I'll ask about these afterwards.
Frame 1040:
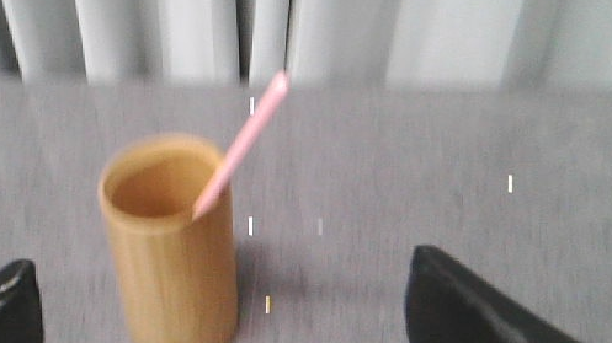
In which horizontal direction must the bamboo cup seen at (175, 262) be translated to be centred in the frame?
Right
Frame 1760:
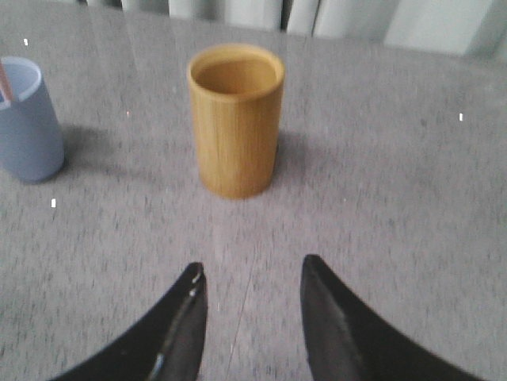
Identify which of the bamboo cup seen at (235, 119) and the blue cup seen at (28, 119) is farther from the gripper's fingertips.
The blue cup
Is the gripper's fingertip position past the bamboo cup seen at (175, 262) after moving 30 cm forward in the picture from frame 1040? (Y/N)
Y
